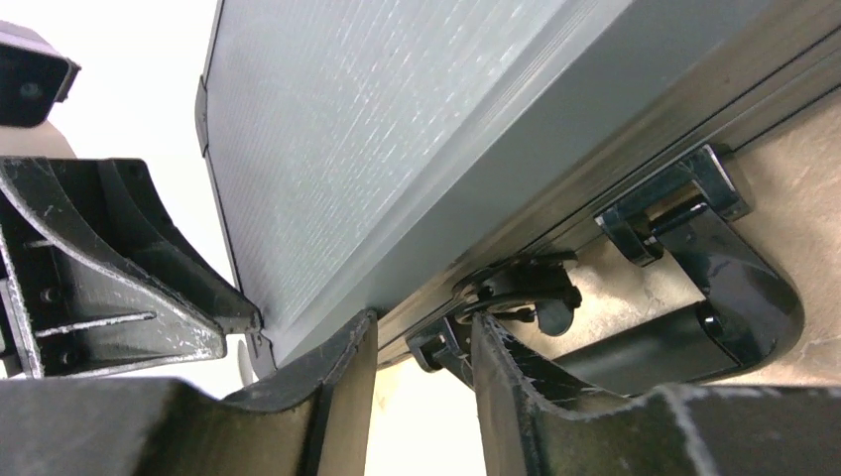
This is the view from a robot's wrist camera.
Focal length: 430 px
Looking at this photo, what's the depth of the carry handle at (739, 297), in cm? Answer in JSON.
Answer:
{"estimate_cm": 12}
For alignment with the carry handle at (739, 297), what lateral step should the arm take, in cm? Answer in JSON. Use signs: + is right.
Answer:
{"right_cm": 9}
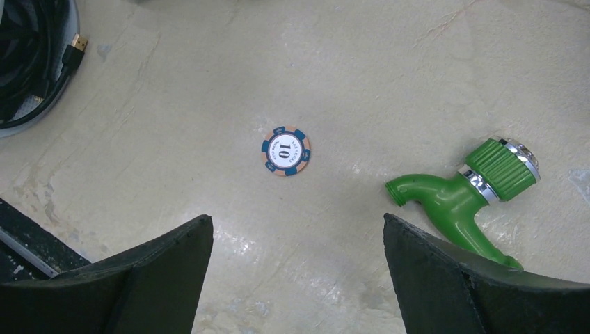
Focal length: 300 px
Looking at this photo, what's the depth of the green toy faucet at (465, 197), in cm? Answer in JSON.
Answer:
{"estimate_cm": 19}
For alignment with the green toy faucet at (465, 197), what lateral step should the arm take, in cm? Answer in JSON. Positive means right.
Answer:
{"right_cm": 11}
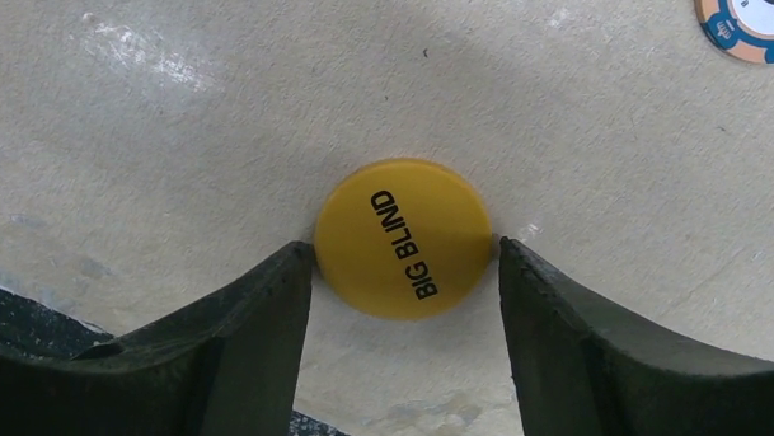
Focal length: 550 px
Looking at this photo, what's the depth of the yellow Big Blind button at (404, 229), in cm? Answer in JSON.
Answer:
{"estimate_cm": 14}
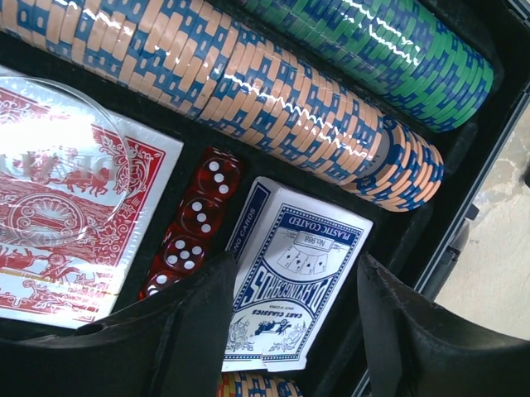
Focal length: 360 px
Looking at this photo, what's the depth of the red deck at (42, 240), in cm? Answer in JSON.
Answer:
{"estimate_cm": 13}
